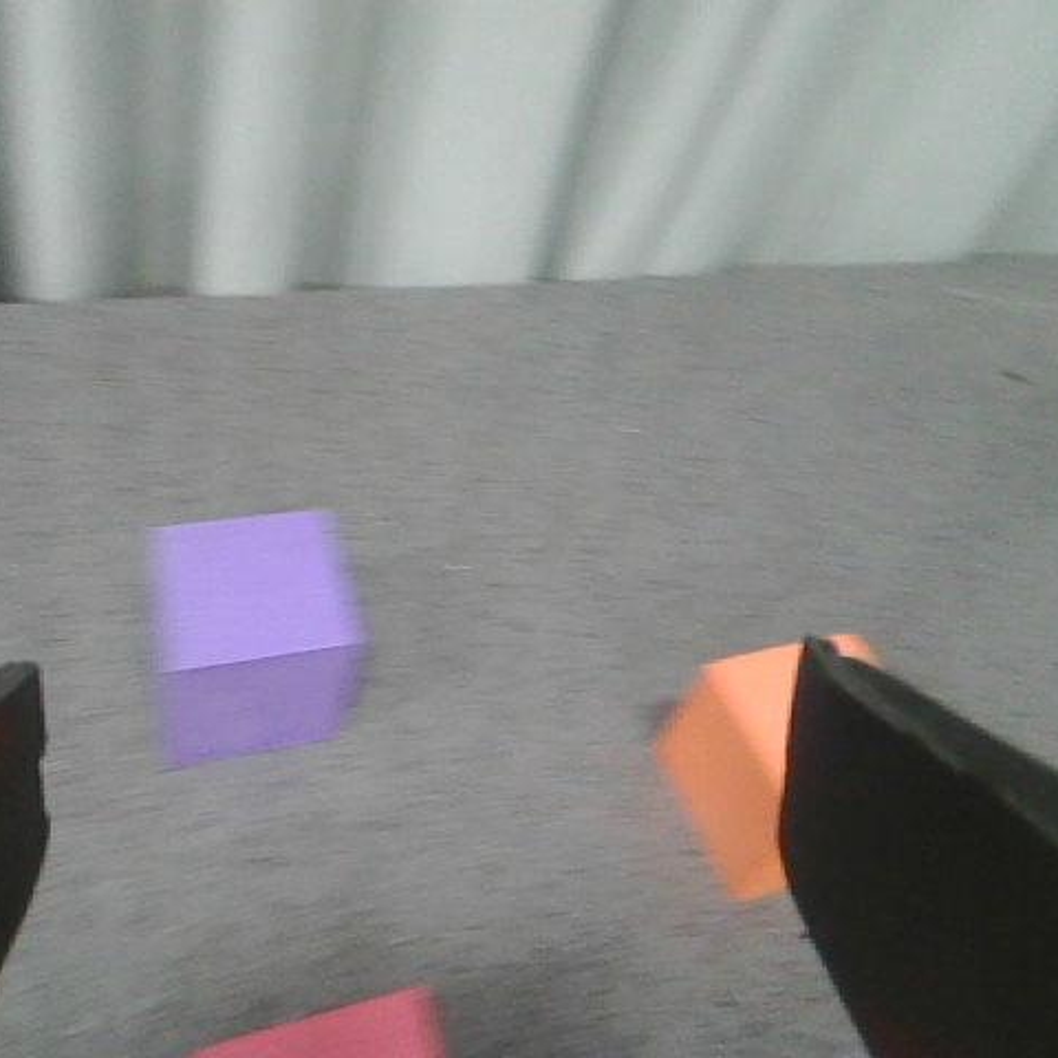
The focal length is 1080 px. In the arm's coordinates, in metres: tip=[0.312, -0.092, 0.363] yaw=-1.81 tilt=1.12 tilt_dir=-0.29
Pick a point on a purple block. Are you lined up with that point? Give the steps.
Purple block: pixel (252, 631)
Spot straight below the gripper: below the image
Error right in the image ≈ -0.024 m
Error up in the image ≈ 0.149 m
Image right, in the arm's axes = (cos(yaw), sin(yaw)) = (cos(-1.81), sin(-1.81)) = (-0.237, -0.972)
Image up, in the arm's axes = (-sin(yaw), cos(yaw)) = (0.972, -0.237)
Move = error right × image right + error up × image up = -0.024 × (-0.237, -0.972) + 0.149 × (0.972, -0.237) = (0.151, -0.012) m
Target = tip + move = (0.312, -0.092) + (0.151, -0.012) = (0.463, -0.104) m
Distance to move = √(0.151² + (-0.012)²) = 0.151 m
Lined up (within 0.02 m)? 0.151 ≥ 0.02, so no
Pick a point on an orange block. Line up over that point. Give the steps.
Orange block: pixel (743, 761)
Spot straight below the gripper: below the image
Error right in the image ≈ 0.141 m
Error up in the image ≈ 0.126 m
Image right, in the arm's axes = (cos(yaw), sin(yaw)) = (cos(-1.81), sin(-1.81)) = (-0.237, -0.972)
Image up, in the arm's axes = (-sin(yaw), cos(yaw)) = (0.972, -0.237)
Move = error right × image right + error up × image up = 0.141 × (-0.237, -0.972) + 0.126 × (0.972, -0.237) = (0.089, -0.167) m
Target = tip + move = (0.312, -0.092) + (0.089, -0.167) = (0.401, -0.259) m
Distance to move = √(0.089² + (-0.167)²) = 0.189 m
Already lined up (within 0.02 m)? 0.189 ≥ 0.02, so no
